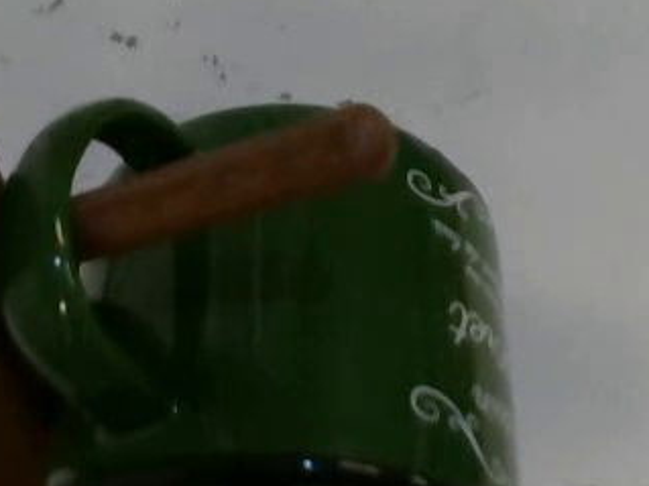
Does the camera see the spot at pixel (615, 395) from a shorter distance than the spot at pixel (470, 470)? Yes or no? No.
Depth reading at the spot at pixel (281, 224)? 19.5 cm.
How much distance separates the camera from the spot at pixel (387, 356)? 18.5 cm.
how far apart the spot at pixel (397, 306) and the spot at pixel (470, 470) 2.8 cm.
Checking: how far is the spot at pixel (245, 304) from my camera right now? 18.6 cm.
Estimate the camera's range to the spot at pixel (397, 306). 19.2 cm.
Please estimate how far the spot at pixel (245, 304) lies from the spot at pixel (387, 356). 2.3 cm.
